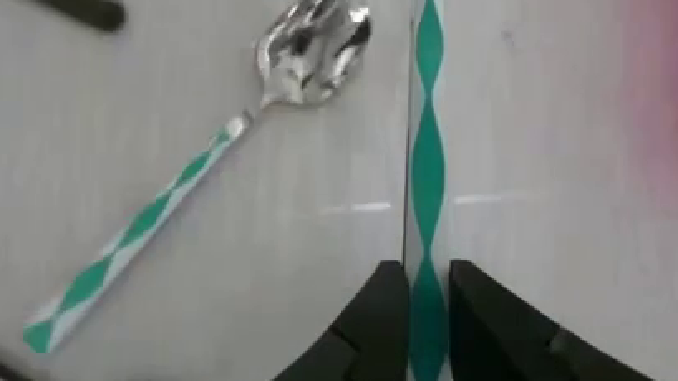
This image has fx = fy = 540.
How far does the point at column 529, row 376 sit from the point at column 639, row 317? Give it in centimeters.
about 22.5cm
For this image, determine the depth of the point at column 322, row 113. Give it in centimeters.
about 25.4cm
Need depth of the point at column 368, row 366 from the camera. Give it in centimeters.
about 6.3cm
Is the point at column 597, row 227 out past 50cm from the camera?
no
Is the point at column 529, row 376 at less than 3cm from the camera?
no
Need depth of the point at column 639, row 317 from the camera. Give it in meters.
about 0.246m
